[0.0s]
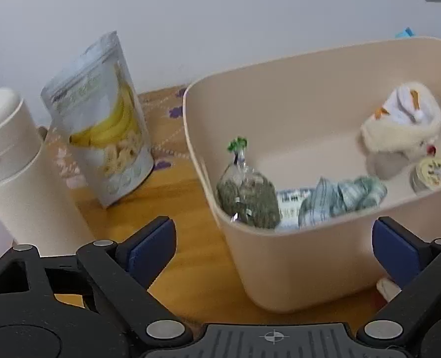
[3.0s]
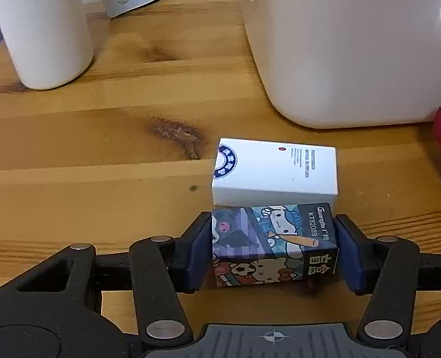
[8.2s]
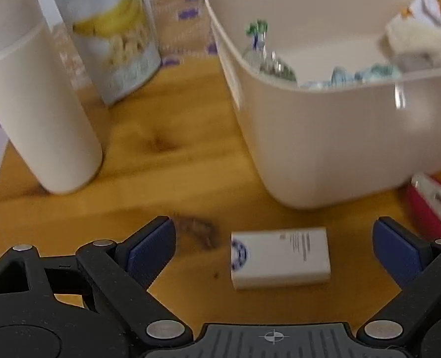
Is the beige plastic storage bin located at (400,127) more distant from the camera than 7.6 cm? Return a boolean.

true

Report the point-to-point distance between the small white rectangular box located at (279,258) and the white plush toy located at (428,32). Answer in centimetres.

25.2 cm

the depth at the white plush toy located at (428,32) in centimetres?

28.9 cm

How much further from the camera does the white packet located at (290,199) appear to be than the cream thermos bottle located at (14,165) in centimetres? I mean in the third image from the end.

10.5 cm

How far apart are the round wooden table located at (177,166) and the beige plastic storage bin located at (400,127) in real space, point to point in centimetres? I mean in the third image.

17.7 cm

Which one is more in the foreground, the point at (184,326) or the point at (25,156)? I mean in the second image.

the point at (184,326)

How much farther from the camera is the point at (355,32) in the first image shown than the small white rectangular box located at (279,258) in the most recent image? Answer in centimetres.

35.2 cm

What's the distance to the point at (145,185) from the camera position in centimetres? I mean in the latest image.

29.0 cm

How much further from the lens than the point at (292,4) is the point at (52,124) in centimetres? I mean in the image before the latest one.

8.2 cm

